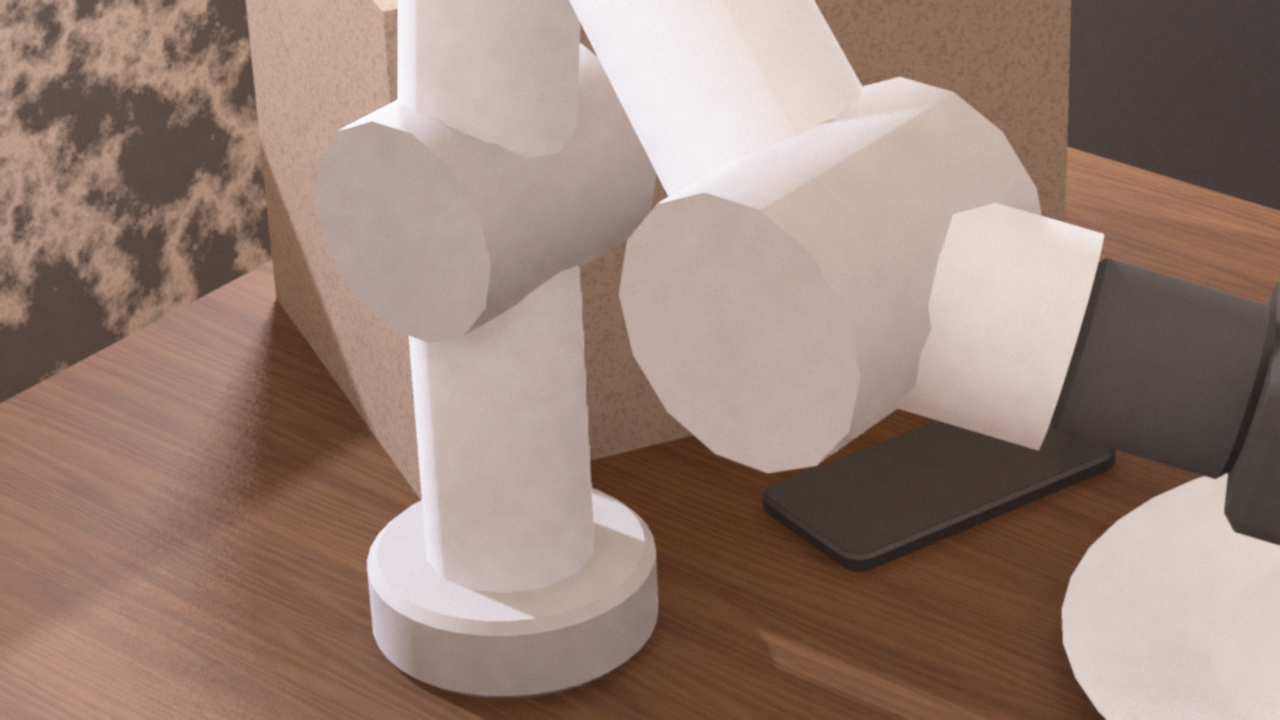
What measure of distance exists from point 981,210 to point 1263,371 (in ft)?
0.296

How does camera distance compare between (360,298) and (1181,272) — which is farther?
(1181,272)

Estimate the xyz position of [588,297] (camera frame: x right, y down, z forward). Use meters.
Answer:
(-0.021, -0.026, 1.411)

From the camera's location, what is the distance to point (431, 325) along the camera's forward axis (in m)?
1.229

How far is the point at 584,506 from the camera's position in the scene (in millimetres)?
1302

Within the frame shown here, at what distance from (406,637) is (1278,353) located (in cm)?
44.7

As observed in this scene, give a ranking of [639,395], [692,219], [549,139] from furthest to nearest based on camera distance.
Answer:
[639,395] → [549,139] → [692,219]

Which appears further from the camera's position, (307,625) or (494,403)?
(307,625)

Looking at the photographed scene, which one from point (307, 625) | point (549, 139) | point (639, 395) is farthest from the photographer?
point (639, 395)

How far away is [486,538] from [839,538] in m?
0.161

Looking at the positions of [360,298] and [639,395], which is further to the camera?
[639,395]

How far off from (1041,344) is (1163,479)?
1.576 ft

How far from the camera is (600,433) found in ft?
4.735

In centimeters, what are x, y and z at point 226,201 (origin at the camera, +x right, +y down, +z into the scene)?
(-21.8, -8.4, 181.9)

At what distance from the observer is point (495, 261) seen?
119.6cm

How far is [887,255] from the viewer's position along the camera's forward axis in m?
0.942

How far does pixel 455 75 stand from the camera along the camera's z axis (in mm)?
1191

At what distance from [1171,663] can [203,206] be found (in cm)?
70.1

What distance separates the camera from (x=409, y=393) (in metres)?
1.404

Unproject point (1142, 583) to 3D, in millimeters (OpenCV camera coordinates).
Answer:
(194, 86, 1328)

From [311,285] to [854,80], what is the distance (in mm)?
553

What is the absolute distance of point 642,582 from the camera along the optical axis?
1306 mm

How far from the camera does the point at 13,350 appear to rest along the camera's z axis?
1730 mm
